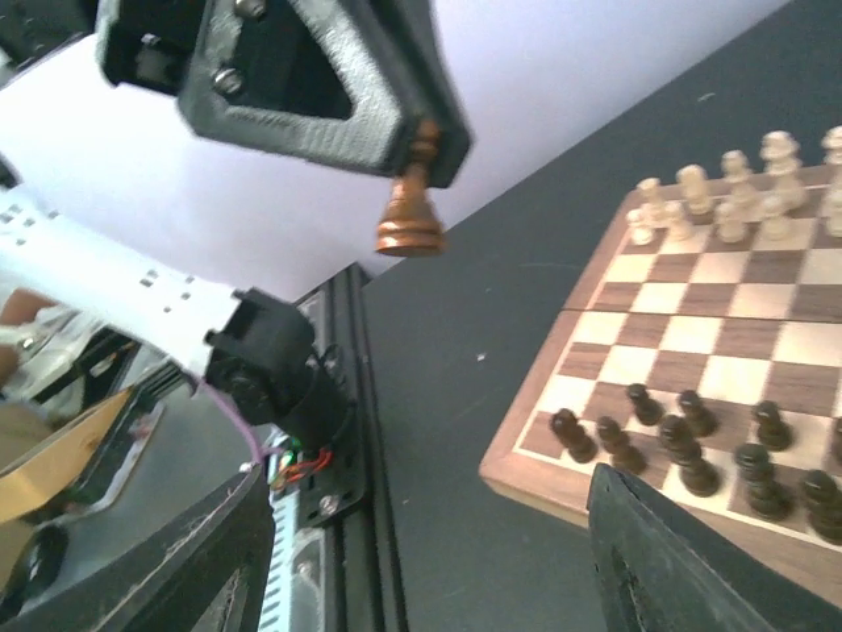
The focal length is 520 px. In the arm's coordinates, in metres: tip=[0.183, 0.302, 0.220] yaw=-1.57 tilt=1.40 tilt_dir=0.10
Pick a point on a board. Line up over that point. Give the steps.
Board: pixel (734, 323)
Spot straight below the gripper: below the picture
Gap right in the picture ≈ 0.101 m
Gap up in the picture ≈ 0.185 m
Picture right, in the arm's axes = (cos(yaw), sin(yaw)) = (cos(-1.57), sin(-1.57)) = (0.001, -1.000)
Picture up, in the arm's axes = (-sin(yaw), cos(yaw)) = (1.000, 0.001)
Move = gap right × picture right + gap up × picture up = 0.101 × (0.001, -1.000) + 0.185 × (1.000, 0.001) = (0.185, -0.101) m
New position = tip + move = (0.183, 0.302) + (0.185, -0.101) = (0.368, 0.201) m
Length of the move = √(0.185² + (-0.101)²) = 0.211 m
Already lined up (within 0.02 m)? 0.211 ≥ 0.02, so no
